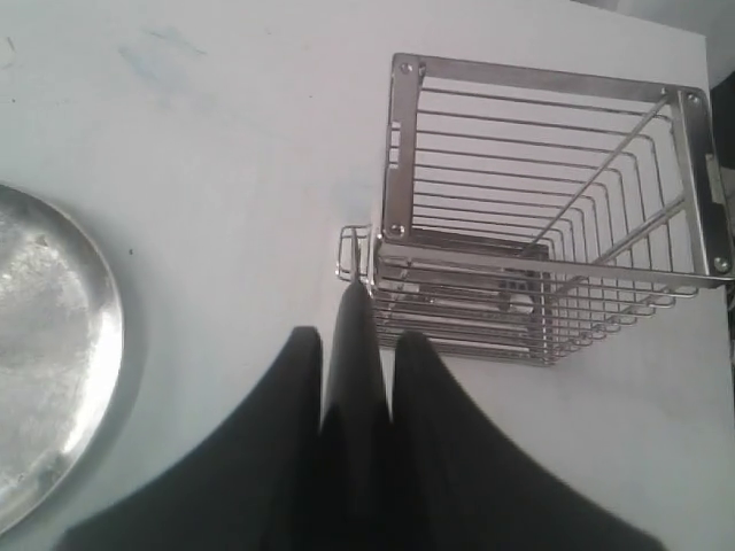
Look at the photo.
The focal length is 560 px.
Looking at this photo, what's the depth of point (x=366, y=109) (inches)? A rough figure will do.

21 in

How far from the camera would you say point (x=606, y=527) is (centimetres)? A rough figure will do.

6 cm

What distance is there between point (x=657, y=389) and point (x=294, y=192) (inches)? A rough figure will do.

13 in

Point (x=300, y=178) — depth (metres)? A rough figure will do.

0.49 m

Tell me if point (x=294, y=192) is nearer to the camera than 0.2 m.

nope

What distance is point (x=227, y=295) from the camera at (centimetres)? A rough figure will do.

44 cm

